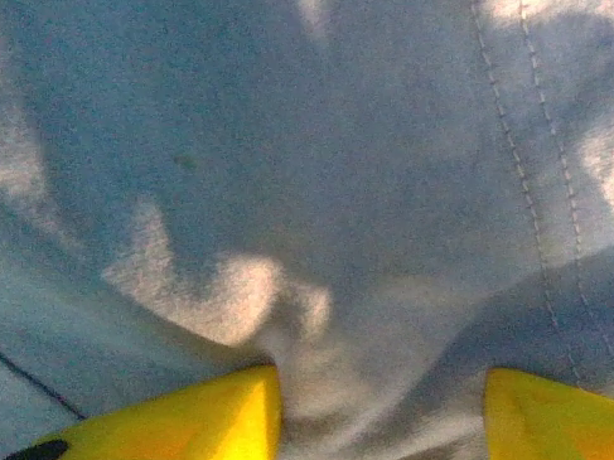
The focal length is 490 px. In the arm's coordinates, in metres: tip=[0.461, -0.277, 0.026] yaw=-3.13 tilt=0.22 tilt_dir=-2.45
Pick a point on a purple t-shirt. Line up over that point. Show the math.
Purple t-shirt: pixel (386, 164)
Going straight down, the gripper lands at: (380, 392)
Gap right in the picture ≈ 0.001 m
Gap up in the picture ≈ 0.045 m
Picture right, in the arm's axes = (cos(yaw), sin(yaw)) = (cos(-3.13), sin(-3.13)) = (-1.000, -0.012)
Picture up, in the arm's axes = (-sin(yaw), cos(yaw)) = (0.012, -1.000)
Move = gap right × picture right + gap up × picture up = 0.001 × (-1.000, -0.012) + 0.045 × (0.012, -1.000) = (0.000, -0.045) m
Goal = tip + move = (0.461, -0.277) + (0.000, -0.045) = (0.461, -0.322) m
Length of the move = √(0.000² + (-0.045)²) = 0.045 m
Lined up before moving (within 0.02 m)? 0.045 ≥ 0.02, so no
